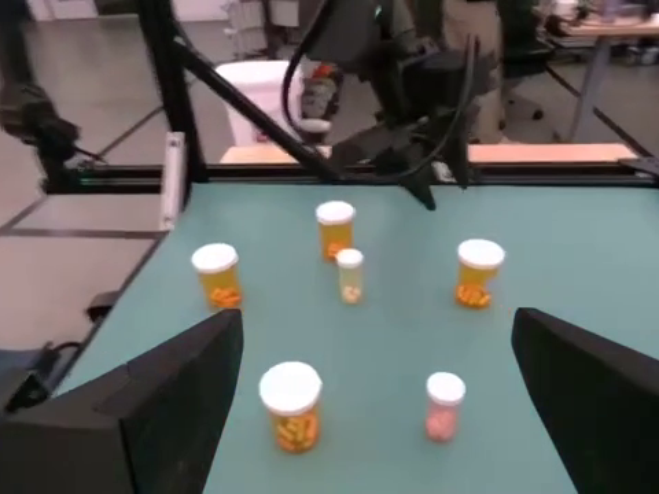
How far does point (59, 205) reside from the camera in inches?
98.44

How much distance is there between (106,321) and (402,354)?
325mm

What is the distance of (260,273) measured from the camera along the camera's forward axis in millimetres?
549

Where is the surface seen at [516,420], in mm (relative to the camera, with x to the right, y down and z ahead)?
(158, 147, 371)

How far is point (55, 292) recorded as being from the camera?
6.155 ft

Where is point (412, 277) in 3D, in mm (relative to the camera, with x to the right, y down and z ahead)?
(98, 37, 524)

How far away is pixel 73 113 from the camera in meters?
3.565

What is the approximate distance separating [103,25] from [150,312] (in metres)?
6.013

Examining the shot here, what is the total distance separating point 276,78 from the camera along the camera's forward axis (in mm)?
2292

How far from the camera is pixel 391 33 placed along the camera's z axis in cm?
36.1

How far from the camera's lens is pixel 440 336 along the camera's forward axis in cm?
45.0

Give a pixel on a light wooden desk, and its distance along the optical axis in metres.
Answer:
[641, 28], 1.985 metres

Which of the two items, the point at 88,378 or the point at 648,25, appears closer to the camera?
the point at 88,378

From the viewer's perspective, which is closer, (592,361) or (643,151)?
(592,361)

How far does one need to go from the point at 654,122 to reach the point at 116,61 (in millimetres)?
4805

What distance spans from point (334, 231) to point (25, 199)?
8.952 ft

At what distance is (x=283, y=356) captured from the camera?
0.444m

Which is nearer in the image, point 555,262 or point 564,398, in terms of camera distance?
point 564,398
